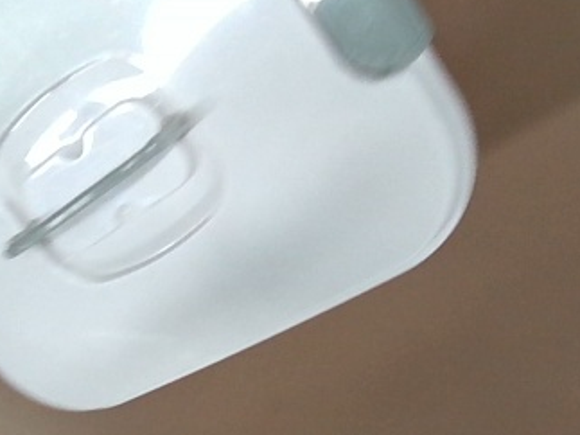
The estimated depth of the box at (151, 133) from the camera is 33.2cm.
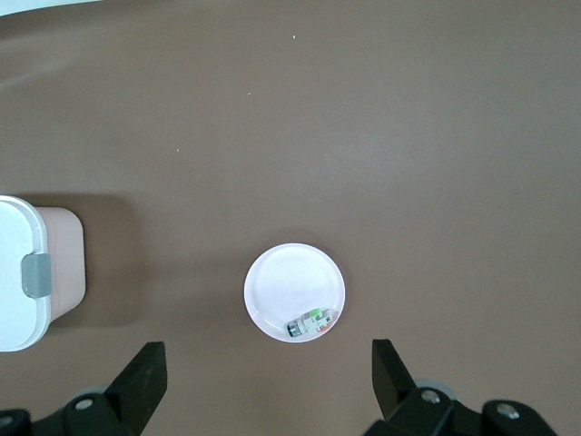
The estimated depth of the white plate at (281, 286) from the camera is 65.1cm.
